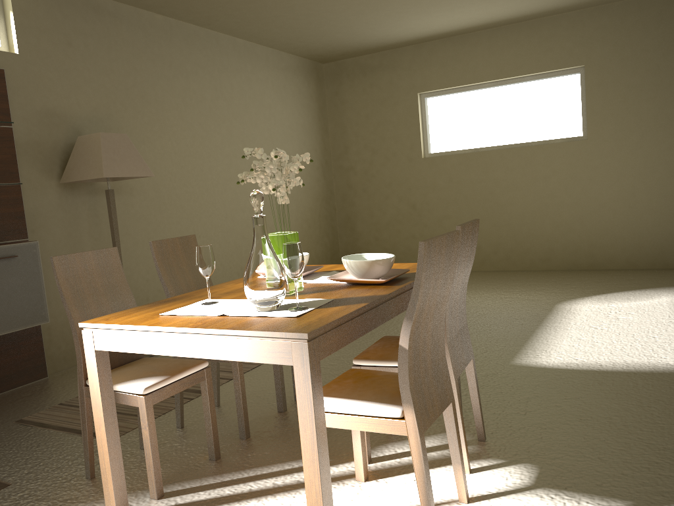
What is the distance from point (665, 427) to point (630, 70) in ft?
16.6

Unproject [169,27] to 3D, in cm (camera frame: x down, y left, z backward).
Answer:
(-218, 162, -563)

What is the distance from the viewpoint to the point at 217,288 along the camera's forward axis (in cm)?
272

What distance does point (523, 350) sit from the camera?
399 cm

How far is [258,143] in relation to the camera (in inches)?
269

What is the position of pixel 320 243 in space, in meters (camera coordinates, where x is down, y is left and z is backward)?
(-0.13, 0.22, -8.06)

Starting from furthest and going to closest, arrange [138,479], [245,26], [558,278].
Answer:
1. [558,278]
2. [245,26]
3. [138,479]

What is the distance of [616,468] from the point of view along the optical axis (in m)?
2.33

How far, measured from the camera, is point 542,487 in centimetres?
224

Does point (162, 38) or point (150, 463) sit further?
point (162, 38)

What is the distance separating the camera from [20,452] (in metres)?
3.00

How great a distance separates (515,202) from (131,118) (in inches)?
180

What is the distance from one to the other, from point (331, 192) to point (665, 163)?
13.7 ft

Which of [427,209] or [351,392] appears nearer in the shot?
[351,392]

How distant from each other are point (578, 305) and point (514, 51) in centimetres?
341

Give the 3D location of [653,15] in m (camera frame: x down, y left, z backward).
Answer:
(-2.56, -3.42, -6.30)

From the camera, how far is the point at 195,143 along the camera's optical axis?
19.4 ft

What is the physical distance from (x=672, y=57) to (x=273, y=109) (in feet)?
14.7

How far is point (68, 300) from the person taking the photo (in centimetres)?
255

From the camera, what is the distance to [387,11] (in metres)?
6.06

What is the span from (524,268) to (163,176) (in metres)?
4.46

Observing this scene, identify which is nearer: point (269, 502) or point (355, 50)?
point (269, 502)

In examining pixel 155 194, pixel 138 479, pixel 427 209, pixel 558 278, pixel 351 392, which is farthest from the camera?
pixel 427 209
